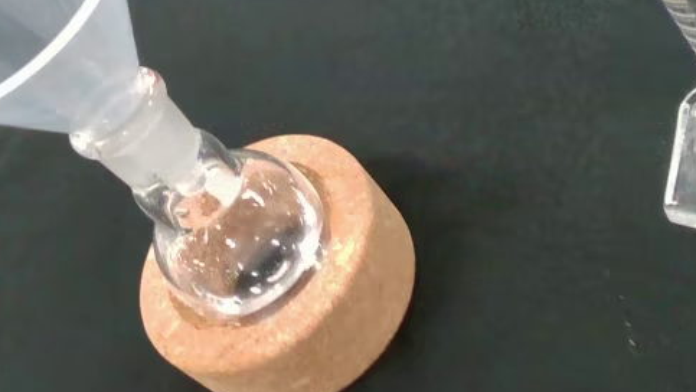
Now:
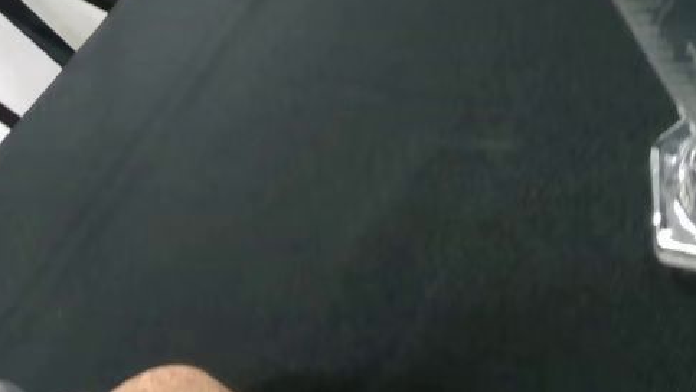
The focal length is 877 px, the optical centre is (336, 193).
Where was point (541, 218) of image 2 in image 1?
[633, 66]
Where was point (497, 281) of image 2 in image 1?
[588, 112]
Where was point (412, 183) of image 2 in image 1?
[510, 9]
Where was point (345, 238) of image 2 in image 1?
[440, 46]
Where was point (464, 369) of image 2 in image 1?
[553, 178]
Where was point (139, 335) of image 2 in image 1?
[227, 94]
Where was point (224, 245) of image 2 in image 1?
[312, 28]
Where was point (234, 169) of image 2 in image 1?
out of view
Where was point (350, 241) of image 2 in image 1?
[446, 50]
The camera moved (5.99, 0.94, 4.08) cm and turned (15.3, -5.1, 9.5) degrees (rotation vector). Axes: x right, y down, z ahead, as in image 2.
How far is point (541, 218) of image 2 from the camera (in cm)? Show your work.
Match in image 1: (633, 66)
Lens distortion: small
With the camera's turn undone = (633, 66) rotated by (-15.3, 5.1, -9.5) degrees = (713, 245)
Parallax in x = 713 - 541 = 172 px
Pixels from centre = 713 - 336 = 377 px
Depth = (focal length · move right - pixels from centre · move ahead) / parallax = (877 · 5.99 - 377 · 4.08) / 172 = (5253.23 - 1538.16) / 172 = 3715.07 / 172 = 21.6 cm
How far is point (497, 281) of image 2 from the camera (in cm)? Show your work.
Match in image 1: (588, 112)
Lens distortion: small
With the camera's turn undone = (588, 112) rotated by (-15.3, 5.1, -9.5) degrees = (679, 299)
Parallax in x = 679 - 497 = 182 px
Pixels from centre = 679 - 336 = 343 px
Depth = (focal length · move right - pixels from centre · move ahead) / parallax = (877 · 5.99 - 343 · 4.08) / 182 = (5253.23 - 1399.44) / 182 = 3853.79 / 182 = 21.2 cm
